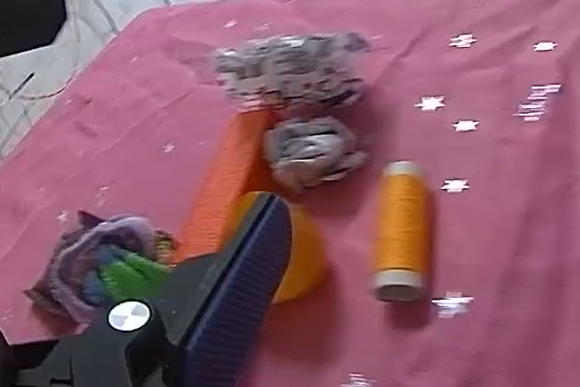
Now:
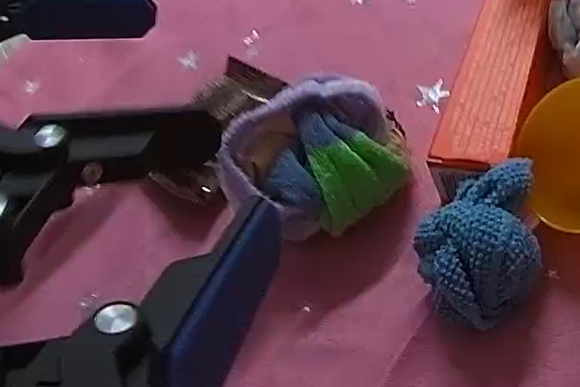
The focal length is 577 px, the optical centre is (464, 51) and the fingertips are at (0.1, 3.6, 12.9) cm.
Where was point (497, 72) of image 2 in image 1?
[219, 196]
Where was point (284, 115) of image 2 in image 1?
[90, 247]
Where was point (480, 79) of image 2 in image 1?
[209, 203]
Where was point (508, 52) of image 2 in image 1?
[229, 179]
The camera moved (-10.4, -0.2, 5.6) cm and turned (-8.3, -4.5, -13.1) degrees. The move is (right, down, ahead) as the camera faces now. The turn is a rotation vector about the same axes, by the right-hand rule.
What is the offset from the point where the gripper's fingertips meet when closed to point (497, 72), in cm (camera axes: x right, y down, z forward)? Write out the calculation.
In image 1: (219, 196)
Lens distortion: too large to triangulate
Depth by eye ~ 18.1 cm
Right of the camera = (x - centre x) * depth / focal length = (497 - 464) * 18.1 / 577 = 1.0 cm
Down from the camera = (y - centre y) * depth / focal length = (72 - 51) * 18.1 / 577 = 0.7 cm
Offset = (right, down, depth) - fingertips = (1.0, 0.7, 18.1) - (0.1, 3.6, 12.9) = (0.9, -2.9, 5.2) cm
Would closing now pinch that exact spot? no
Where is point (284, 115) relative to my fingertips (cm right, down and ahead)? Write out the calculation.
In image 1: (90, 247)
Lens distortion: too large to triangulate
Depth by eye ~ 16.1 cm
Right of the camera ~ -5.2 cm
Down from the camera ~ 1.8 cm
Offset = (right, down, depth) - fingertips = (-5.2, 1.8, 16.1) - (0.1, 3.6, 12.9) = (-5.3, -1.8, 3.2) cm
Would closing now pinch that exact spot? no
